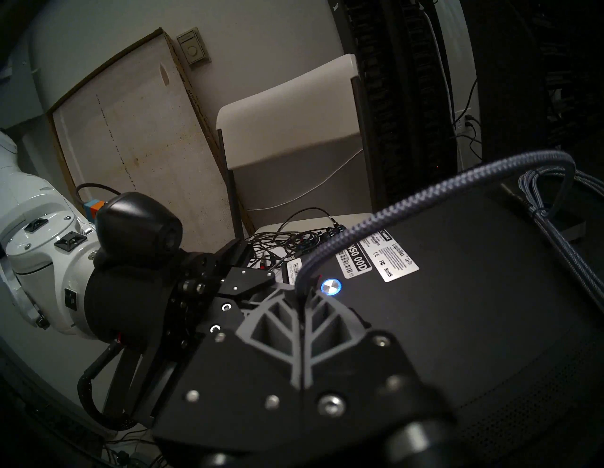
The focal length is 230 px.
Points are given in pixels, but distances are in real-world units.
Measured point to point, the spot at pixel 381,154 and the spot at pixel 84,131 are 1192 mm apart.
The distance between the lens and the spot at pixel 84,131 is 718 mm.
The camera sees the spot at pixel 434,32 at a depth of 703 mm.
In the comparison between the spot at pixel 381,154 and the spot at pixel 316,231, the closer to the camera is the spot at pixel 316,231.
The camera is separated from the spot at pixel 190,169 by 802 mm.
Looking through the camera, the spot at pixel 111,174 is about 787 mm away.
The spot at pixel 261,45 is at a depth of 781 mm.
